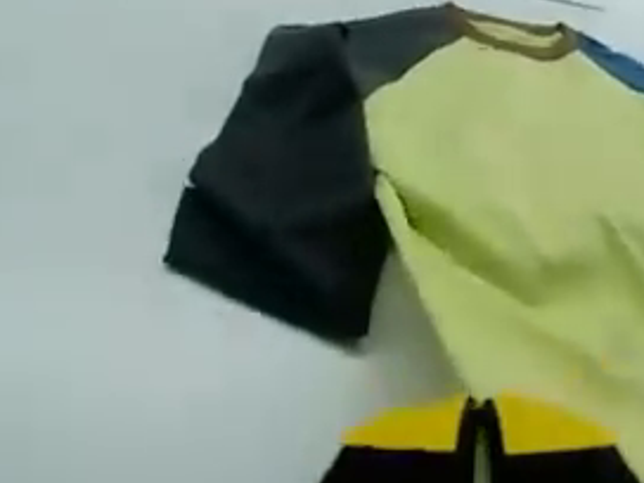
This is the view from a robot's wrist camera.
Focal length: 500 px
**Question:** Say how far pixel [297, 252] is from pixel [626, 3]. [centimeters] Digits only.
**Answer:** 57.5

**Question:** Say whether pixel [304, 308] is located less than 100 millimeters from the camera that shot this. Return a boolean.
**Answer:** false

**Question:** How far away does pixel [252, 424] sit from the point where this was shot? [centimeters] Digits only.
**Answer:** 20.0

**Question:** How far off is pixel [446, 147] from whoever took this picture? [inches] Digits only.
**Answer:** 11.7

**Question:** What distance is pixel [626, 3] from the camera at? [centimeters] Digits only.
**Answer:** 50.9

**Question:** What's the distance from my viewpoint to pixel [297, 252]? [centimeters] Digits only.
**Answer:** 23.7

